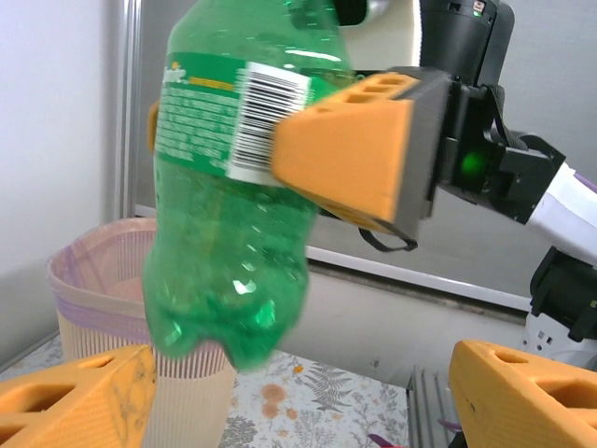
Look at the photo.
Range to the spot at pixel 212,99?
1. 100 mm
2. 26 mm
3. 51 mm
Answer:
1.
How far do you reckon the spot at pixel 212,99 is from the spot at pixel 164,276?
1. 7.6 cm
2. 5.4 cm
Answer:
2.
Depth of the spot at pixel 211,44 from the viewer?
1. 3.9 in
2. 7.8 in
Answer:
1.
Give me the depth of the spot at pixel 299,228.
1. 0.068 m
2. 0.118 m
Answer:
2.
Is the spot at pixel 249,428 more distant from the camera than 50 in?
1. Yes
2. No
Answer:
2.
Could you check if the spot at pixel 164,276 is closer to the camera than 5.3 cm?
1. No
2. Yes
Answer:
1.
